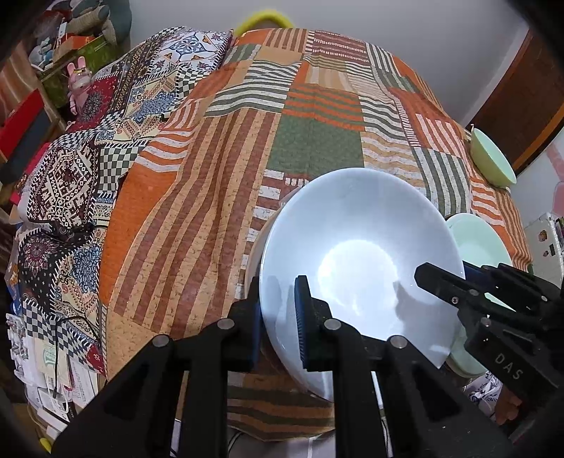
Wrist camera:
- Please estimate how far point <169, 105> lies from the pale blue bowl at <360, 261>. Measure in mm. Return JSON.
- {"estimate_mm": 473}
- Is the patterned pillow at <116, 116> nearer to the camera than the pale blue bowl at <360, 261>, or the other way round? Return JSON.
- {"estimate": "pale blue bowl"}
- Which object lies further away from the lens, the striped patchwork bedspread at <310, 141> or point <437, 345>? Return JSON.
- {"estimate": "striped patchwork bedspread at <310, 141>"}
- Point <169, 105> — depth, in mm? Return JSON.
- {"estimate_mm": 369}
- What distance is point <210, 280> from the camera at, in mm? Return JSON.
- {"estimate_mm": 167}
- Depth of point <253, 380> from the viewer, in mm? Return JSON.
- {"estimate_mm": 127}
